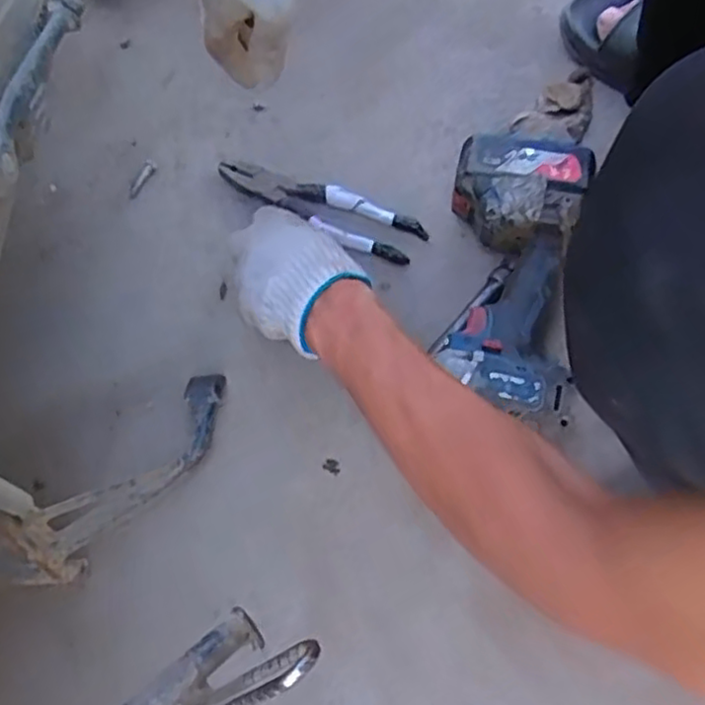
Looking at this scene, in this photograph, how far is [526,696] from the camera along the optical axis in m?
0.53

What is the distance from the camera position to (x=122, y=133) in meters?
0.69

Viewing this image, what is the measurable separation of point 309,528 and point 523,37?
1.741 ft

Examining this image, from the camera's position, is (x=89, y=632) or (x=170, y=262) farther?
(x=170, y=262)

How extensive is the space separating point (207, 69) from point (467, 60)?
10.42 inches

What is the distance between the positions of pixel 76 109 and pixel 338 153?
10.23 inches

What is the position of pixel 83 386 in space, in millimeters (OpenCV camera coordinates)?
(-232, 29, 608)

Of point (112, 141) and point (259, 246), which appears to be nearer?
point (259, 246)

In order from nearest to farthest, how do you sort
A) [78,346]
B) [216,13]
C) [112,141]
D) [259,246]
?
[216,13] < [259,246] < [78,346] < [112,141]

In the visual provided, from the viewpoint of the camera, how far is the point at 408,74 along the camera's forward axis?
0.71 meters

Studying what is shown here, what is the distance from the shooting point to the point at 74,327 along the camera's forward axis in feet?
2.04

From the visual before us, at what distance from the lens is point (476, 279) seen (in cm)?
61.4

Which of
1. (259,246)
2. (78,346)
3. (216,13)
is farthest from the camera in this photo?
(78,346)

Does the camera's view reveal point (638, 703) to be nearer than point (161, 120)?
Yes

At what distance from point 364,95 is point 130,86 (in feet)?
0.77

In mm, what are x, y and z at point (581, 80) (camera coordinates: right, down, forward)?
(222, -264, 683)

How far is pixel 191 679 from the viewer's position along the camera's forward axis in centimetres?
39.0

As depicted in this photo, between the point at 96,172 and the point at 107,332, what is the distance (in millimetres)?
164

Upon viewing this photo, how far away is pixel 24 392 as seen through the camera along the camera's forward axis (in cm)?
59.6

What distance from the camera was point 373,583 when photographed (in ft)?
1.83

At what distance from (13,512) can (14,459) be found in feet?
0.41

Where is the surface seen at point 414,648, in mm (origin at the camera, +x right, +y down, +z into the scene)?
(48, 229, 546)

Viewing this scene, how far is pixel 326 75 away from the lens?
712mm
